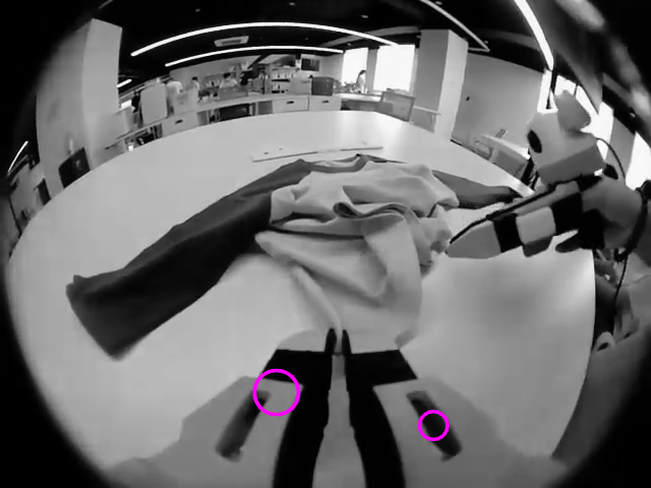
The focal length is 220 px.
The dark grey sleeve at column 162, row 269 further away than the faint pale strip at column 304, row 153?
no

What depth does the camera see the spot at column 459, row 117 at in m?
3.756 metres

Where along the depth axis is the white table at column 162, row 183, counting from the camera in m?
0.295 metres

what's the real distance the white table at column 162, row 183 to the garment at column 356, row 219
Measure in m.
0.368 metres

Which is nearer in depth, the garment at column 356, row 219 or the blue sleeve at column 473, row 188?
the garment

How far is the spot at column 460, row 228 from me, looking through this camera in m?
0.245 metres

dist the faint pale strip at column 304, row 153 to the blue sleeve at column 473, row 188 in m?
0.336 metres

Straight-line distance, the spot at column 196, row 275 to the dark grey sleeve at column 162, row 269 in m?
0.035 metres

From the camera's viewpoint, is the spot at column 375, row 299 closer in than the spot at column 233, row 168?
yes

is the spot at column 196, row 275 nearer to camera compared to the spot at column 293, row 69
yes

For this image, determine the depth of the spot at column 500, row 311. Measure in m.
0.150 metres

